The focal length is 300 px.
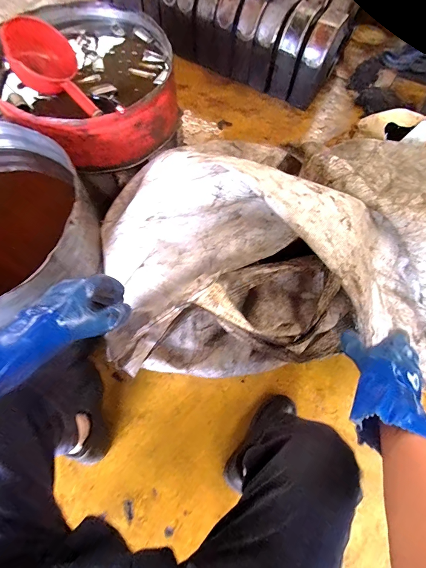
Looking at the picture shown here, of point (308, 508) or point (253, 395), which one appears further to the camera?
point (253, 395)

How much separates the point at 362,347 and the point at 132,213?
559 millimetres

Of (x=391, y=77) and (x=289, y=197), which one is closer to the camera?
(x=289, y=197)

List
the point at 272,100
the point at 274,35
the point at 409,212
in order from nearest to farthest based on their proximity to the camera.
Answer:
the point at 409,212, the point at 274,35, the point at 272,100

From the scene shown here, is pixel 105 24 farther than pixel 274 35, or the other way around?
pixel 274 35

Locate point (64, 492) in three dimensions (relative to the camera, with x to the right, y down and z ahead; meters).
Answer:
(-0.351, 0.491, 0.706)

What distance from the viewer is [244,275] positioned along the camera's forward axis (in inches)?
26.48

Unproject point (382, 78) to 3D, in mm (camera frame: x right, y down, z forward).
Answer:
(739, -895, 1302)

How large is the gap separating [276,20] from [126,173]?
31.12 inches

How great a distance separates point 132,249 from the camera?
0.739 metres

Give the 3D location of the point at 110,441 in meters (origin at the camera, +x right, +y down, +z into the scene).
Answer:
(-0.262, 0.400, 0.763)

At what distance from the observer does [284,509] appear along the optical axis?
0.368 m

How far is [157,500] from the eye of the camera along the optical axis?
719 mm

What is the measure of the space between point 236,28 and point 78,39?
22.80 inches

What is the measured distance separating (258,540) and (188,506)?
1.420ft

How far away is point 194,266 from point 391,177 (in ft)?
1.999

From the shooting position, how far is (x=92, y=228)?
697mm

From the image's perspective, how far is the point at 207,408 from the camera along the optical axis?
81.1cm

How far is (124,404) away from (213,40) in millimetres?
1358

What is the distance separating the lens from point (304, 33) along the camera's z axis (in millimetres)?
1049

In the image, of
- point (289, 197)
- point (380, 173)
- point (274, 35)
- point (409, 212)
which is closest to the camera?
point (289, 197)

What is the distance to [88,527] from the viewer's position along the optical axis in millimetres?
400

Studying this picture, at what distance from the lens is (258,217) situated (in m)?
0.686
